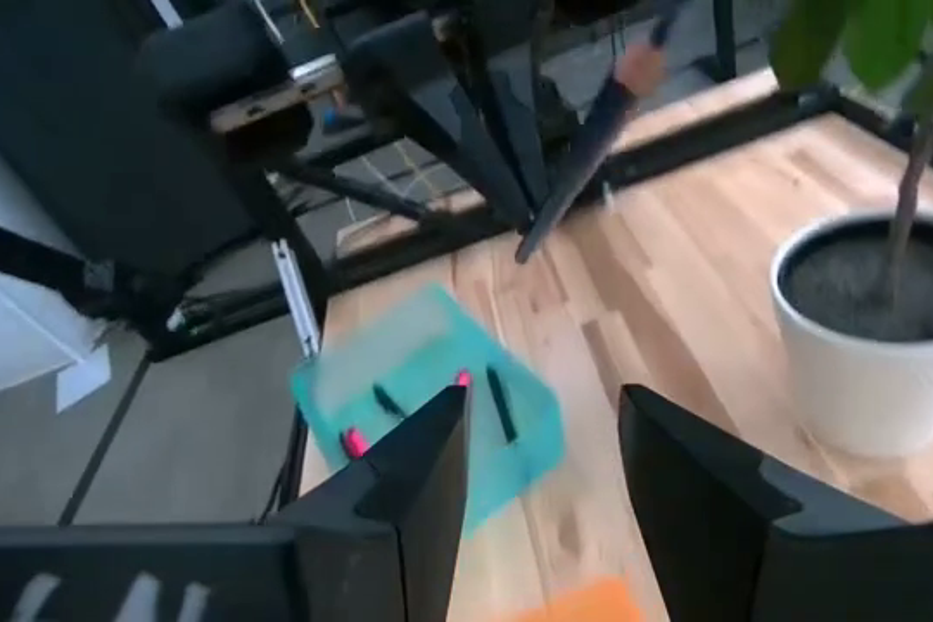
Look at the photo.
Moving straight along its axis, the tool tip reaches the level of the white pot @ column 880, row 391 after twenty centimetres.
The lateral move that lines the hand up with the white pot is twenty-two centimetres right.
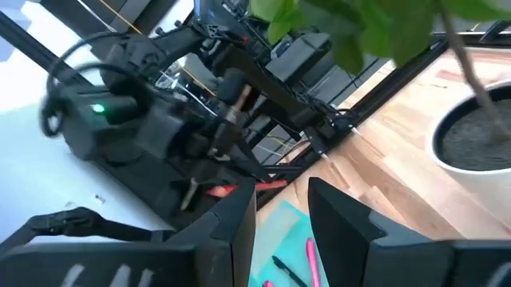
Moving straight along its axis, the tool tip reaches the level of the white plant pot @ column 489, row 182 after twelve centimetres.
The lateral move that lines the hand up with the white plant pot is twenty-one centimetres right.
